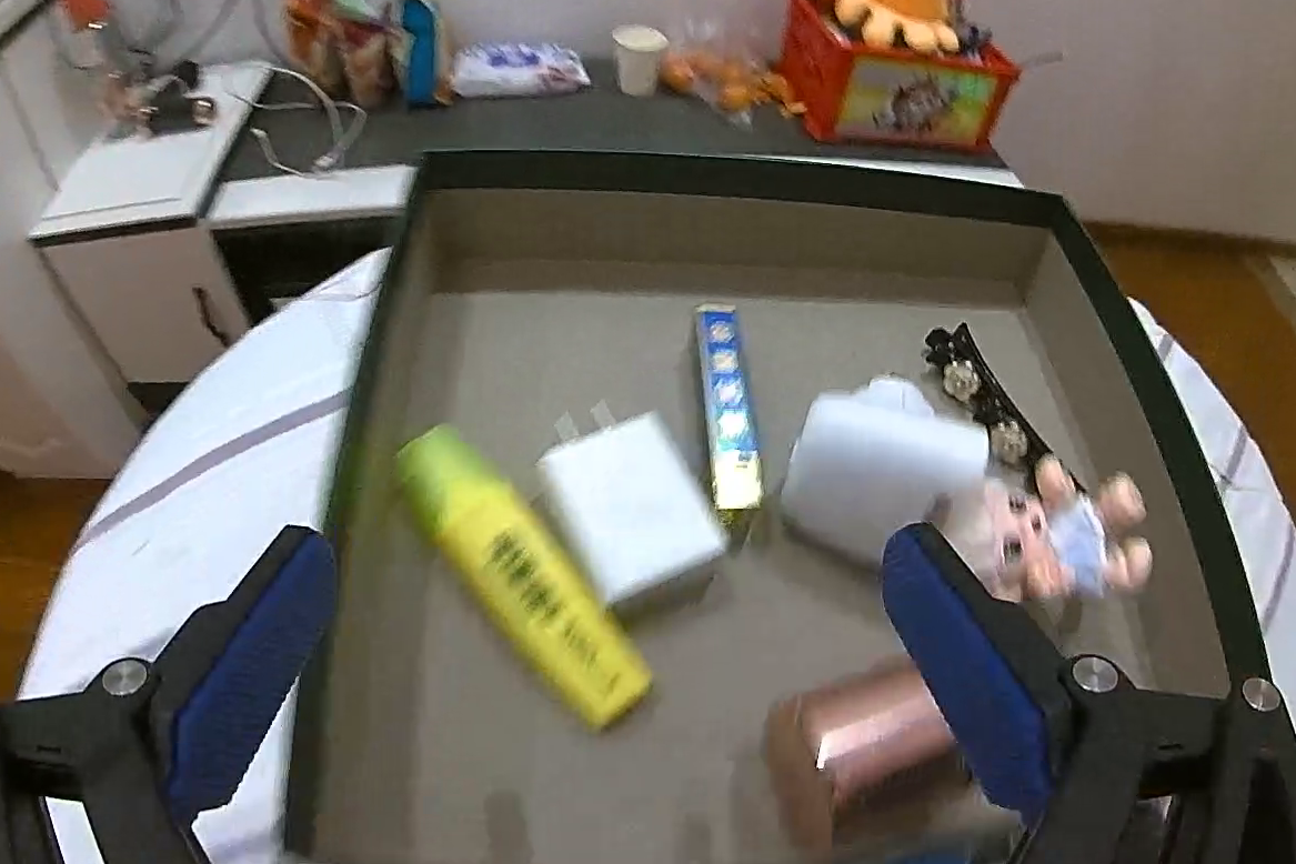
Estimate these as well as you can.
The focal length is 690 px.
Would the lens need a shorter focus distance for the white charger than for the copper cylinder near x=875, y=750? no
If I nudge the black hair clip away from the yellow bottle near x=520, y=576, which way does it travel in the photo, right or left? right
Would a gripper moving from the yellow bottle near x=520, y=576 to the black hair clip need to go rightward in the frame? yes
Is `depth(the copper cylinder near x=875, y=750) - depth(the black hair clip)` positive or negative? negative
